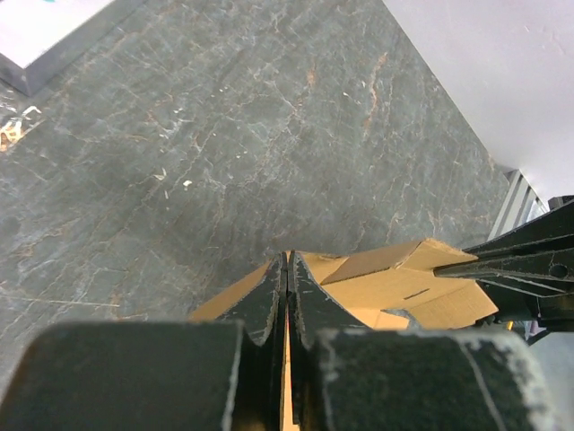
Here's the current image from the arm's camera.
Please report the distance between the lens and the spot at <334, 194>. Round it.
Somewhere near 17 in.
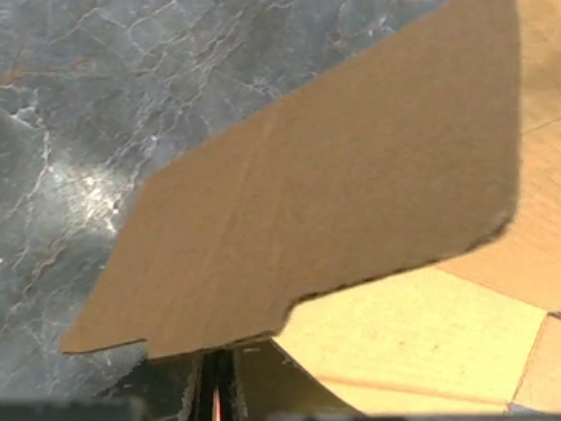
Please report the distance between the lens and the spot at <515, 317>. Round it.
Somewhere near 11 in.
